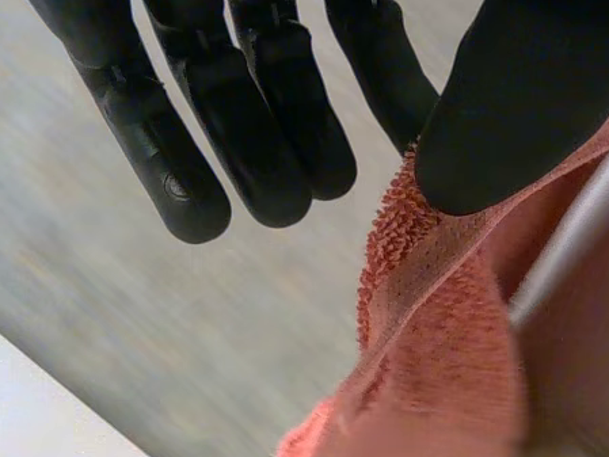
Measured from the camera, the surface at (110, 281) is 61.4 cm away.
The z-distance from the camera to the surface at (257, 242) is 61.6 cm.
The distance from the camera to the surface at (358, 151) is 61.3 cm.
The distance between the lens and the surface at (61, 332) is 61.6 cm.
The distance from the camera to the surface at (301, 273) is 62.0 cm.
The depth of the surface at (349, 277) is 62.1 cm.
